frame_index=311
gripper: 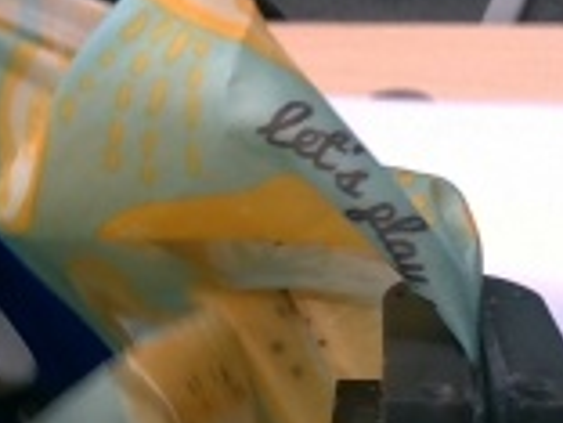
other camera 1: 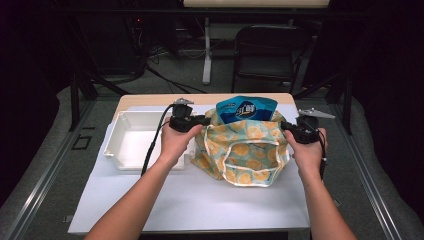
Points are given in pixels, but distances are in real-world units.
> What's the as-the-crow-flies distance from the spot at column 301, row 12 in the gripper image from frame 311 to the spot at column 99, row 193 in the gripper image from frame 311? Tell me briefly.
approx 169.0 centimeters
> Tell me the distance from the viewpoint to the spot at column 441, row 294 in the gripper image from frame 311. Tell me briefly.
9.3 centimeters or so.
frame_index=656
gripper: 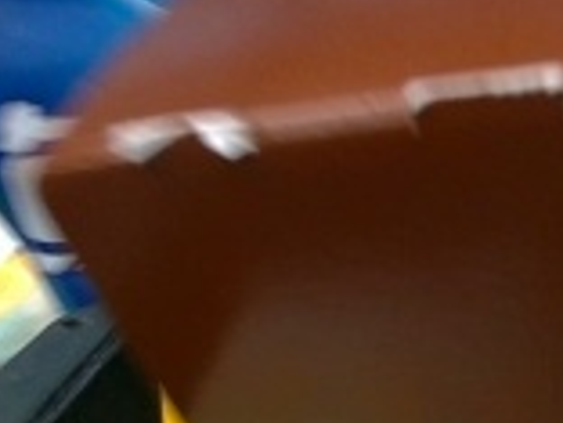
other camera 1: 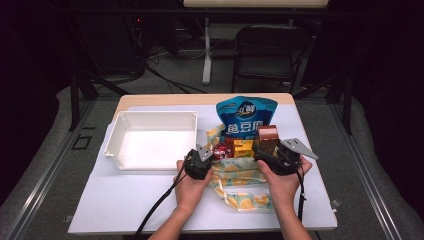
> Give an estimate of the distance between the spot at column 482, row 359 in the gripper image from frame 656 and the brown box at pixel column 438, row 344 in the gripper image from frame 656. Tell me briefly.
Somewhere around 0.5 centimeters.
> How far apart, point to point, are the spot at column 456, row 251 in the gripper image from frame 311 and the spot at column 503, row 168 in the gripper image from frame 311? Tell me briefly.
Somewhere around 22.9 centimeters.
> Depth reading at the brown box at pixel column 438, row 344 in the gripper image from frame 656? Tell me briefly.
Maybe 6.2 centimeters.
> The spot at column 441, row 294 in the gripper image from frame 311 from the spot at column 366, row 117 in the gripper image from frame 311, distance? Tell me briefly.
I get 27.5 centimeters.
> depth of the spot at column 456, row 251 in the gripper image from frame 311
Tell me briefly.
9.9 centimeters, roughly.
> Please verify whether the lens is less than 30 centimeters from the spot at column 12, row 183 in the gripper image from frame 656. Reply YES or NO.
YES
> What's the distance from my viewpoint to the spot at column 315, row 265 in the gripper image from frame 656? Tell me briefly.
Roughly 6.9 centimeters from the viewpoint.
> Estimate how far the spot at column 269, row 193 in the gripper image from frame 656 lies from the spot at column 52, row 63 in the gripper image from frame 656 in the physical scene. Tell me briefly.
About 11.9 centimeters, straight-line.
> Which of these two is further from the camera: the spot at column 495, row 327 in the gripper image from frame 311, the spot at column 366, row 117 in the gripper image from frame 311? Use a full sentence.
The spot at column 366, row 117 in the gripper image from frame 311 is farther.
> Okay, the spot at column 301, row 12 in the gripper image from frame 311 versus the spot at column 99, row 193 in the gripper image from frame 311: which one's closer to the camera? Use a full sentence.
I'd say the spot at column 99, row 193 in the gripper image from frame 311.
